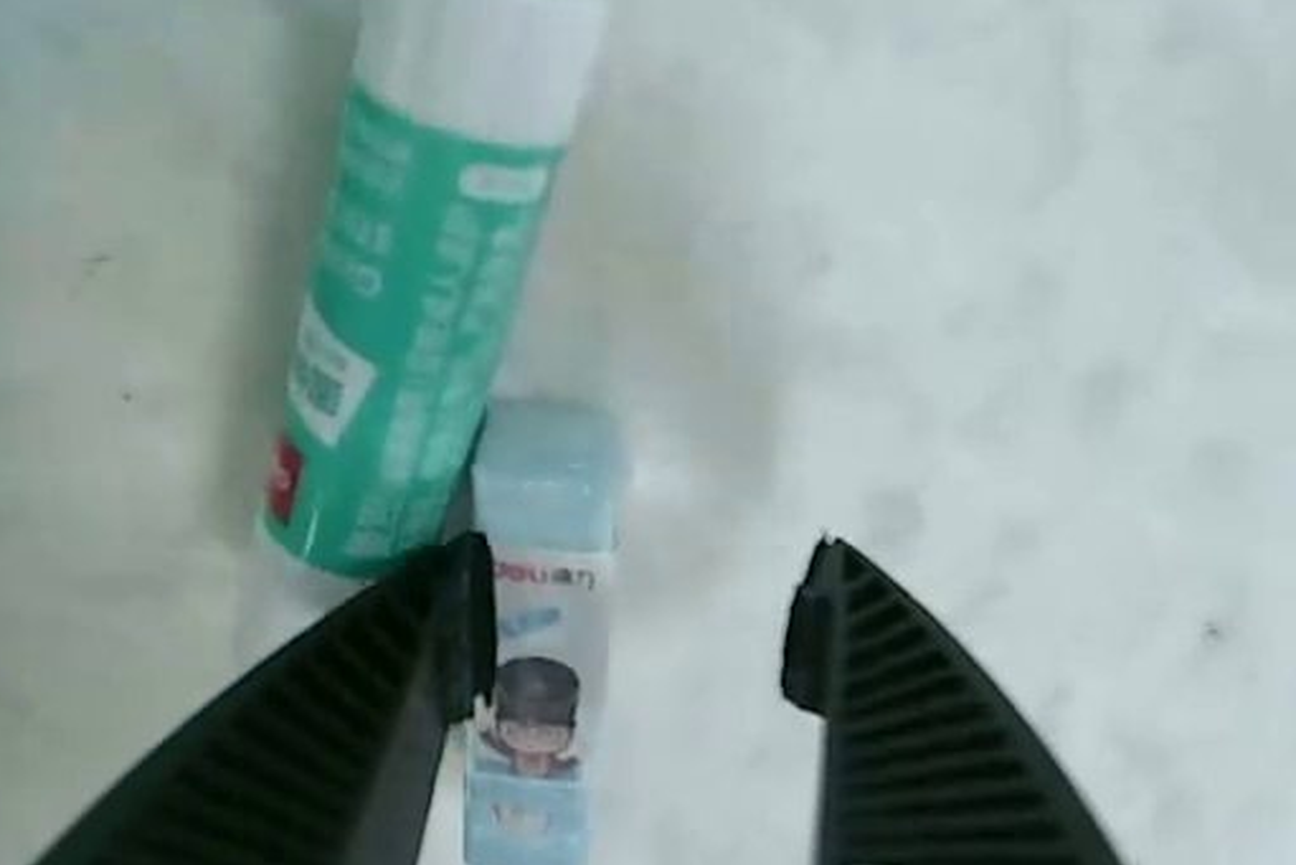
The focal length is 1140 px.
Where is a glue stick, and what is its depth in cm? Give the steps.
Position in the image: (417, 361)
Edges: (307, 288), (510, 331)
Apparent span = sqrt((510 - 307)**2 + (331 - 288)**2) = 208 px
Actual span ~ 2.2 cm
Distance = focal length * actual span / apparent span = 1140 * 2.2 / 208 = 12.1 cm
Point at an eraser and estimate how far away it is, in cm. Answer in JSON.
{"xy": [533, 691], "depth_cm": 13.4}
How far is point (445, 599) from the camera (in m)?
0.127
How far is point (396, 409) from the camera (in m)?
0.122
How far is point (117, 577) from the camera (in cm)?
15.3
